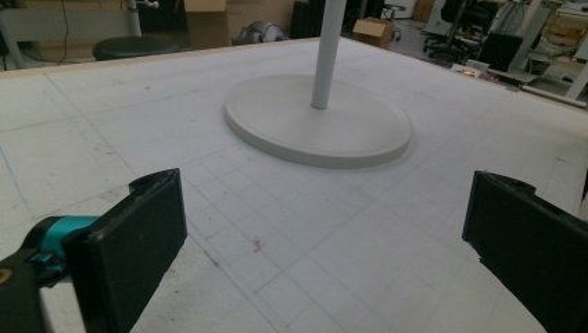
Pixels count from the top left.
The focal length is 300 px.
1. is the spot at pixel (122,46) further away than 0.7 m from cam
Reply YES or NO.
YES
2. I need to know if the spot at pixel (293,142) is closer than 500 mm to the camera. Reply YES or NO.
YES
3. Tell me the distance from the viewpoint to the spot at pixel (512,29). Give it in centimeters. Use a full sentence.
Measured from the camera, the spot at pixel (512,29) is 279.2 cm away.
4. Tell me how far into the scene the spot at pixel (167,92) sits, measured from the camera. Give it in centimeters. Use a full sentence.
The range from the camera to the spot at pixel (167,92) is 35.6 cm.
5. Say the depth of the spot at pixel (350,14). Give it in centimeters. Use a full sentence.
From where the picture was taken, the spot at pixel (350,14) is about 277.1 cm away.
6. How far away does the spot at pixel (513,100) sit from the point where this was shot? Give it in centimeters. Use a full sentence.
Measured from the camera, the spot at pixel (513,100) is 52.7 cm away.
